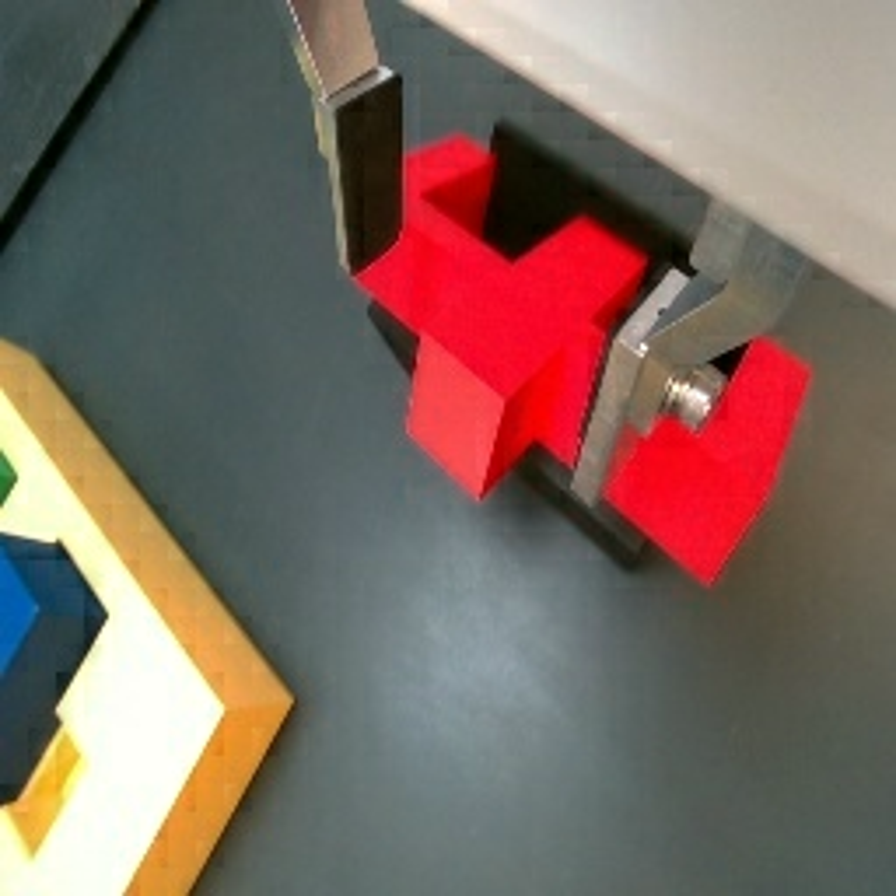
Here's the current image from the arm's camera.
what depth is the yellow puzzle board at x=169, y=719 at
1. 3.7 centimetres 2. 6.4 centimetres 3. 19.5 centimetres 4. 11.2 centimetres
3
